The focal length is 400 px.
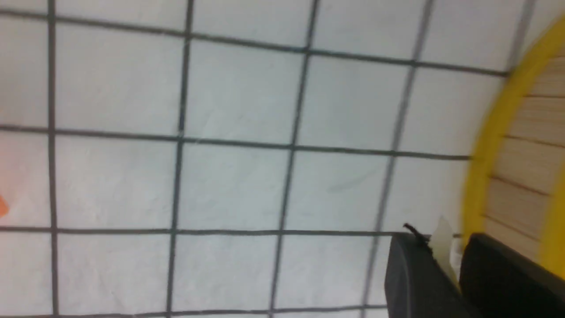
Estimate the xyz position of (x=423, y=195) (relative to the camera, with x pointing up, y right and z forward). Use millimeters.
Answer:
(-15, 66, 191)

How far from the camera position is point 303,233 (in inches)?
7.28

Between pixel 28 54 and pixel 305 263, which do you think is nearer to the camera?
pixel 28 54

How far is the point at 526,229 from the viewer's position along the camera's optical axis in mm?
163

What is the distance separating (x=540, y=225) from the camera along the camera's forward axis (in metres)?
0.157

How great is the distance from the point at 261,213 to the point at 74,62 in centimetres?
9.5

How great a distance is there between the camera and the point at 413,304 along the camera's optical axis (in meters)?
0.085

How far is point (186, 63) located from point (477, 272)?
12.3 centimetres

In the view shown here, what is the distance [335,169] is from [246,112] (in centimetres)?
4.8

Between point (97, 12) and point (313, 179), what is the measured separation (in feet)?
0.351

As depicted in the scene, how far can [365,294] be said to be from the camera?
0.199 m

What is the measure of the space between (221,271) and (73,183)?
73mm

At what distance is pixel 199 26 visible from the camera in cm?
15.3

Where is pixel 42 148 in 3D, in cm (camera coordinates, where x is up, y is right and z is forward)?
(0.6, -9.4, 15.5)

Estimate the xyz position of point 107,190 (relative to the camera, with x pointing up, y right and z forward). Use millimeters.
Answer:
(-11, -73, 164)

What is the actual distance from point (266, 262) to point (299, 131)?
0.206 ft

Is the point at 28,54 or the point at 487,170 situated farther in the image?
the point at 487,170

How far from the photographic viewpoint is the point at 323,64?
0.543 ft

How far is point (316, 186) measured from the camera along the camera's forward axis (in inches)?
7.10

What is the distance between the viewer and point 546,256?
154 millimetres
